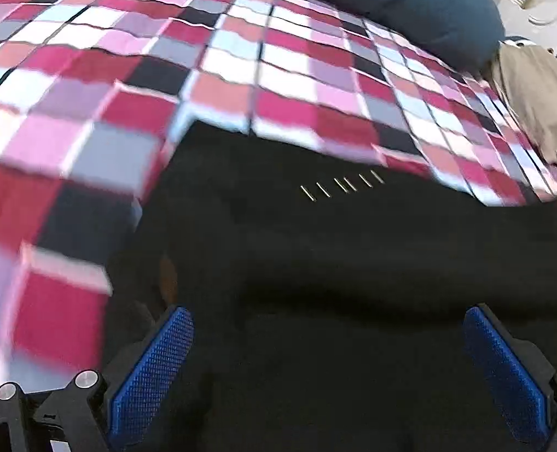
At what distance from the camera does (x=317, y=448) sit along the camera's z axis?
15.6 cm

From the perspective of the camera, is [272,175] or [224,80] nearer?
[272,175]

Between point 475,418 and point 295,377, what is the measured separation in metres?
0.138

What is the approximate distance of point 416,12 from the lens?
63.0cm

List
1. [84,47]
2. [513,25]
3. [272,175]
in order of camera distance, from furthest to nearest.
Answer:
[513,25], [84,47], [272,175]

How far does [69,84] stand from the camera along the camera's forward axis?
0.875ft

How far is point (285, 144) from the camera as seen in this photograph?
0.983 feet

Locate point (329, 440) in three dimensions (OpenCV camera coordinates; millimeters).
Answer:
(24, 122, 160)

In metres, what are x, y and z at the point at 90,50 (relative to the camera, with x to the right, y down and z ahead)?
(-0.228, -0.197, 0.307)

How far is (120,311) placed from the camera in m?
0.174

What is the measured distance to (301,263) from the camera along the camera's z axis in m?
0.196

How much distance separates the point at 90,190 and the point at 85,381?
17.7 centimetres

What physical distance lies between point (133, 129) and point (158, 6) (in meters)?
0.310

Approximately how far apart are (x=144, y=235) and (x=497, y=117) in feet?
2.431

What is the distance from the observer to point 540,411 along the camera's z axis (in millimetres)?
52

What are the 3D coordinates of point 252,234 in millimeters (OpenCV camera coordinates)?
(-16, 5, 201)

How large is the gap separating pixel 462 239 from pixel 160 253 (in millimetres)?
239

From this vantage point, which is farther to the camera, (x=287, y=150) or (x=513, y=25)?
(x=513, y=25)

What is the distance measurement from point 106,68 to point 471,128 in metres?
0.572

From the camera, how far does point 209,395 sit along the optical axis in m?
0.159

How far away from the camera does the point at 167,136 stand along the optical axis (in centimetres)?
26.7

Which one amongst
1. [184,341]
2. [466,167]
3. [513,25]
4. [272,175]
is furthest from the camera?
[513,25]

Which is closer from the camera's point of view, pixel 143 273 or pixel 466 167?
pixel 143 273
